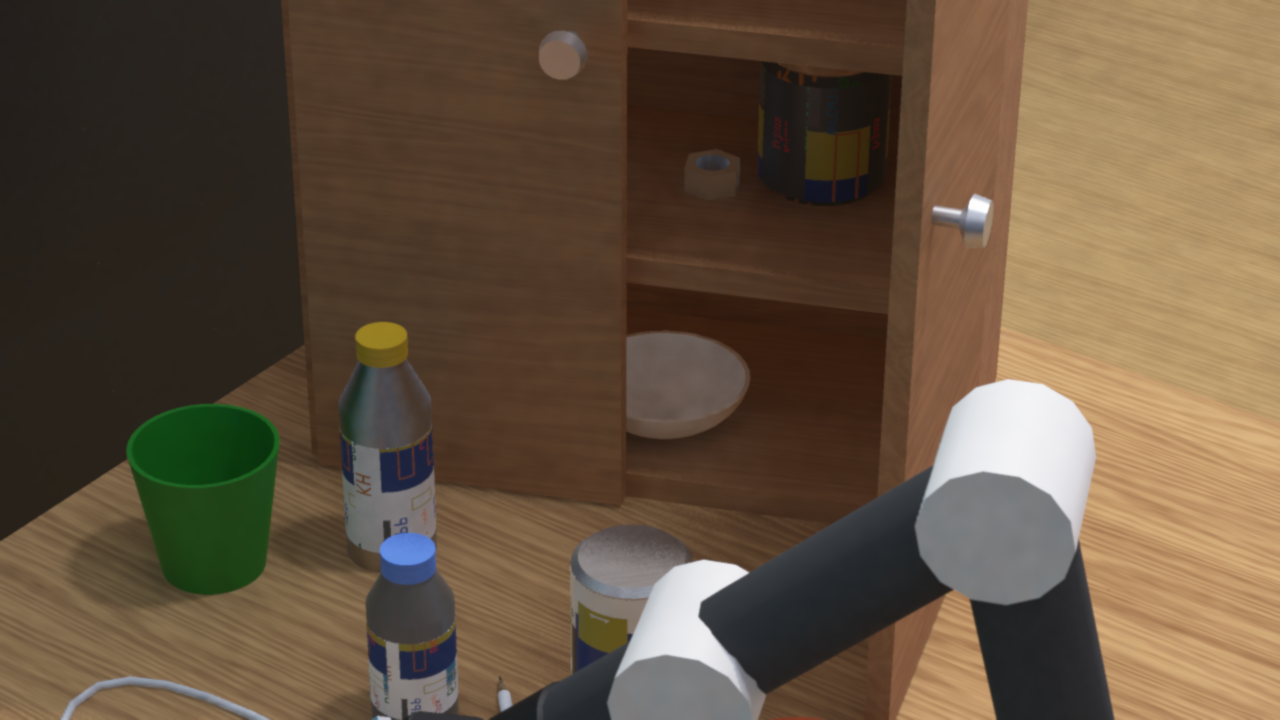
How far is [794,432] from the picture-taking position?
5.948 ft

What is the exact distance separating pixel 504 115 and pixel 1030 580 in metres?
0.632

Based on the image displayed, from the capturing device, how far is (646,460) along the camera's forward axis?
1.785 metres

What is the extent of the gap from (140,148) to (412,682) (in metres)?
0.601

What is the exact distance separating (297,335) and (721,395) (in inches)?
20.23

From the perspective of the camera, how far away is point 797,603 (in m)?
1.140

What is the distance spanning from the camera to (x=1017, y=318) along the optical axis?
3.687m

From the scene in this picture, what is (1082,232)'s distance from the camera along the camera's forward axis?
3881 millimetres

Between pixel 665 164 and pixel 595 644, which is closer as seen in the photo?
pixel 595 644

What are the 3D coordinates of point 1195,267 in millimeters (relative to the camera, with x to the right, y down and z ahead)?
(744, -124, 3802)

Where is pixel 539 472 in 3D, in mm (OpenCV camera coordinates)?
(-63, 70, 1769)

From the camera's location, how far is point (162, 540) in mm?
1675

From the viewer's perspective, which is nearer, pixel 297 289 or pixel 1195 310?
pixel 297 289

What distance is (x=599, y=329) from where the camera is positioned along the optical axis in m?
1.703

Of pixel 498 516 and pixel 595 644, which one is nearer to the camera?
pixel 595 644

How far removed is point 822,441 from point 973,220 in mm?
411

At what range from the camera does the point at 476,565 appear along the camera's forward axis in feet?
5.638
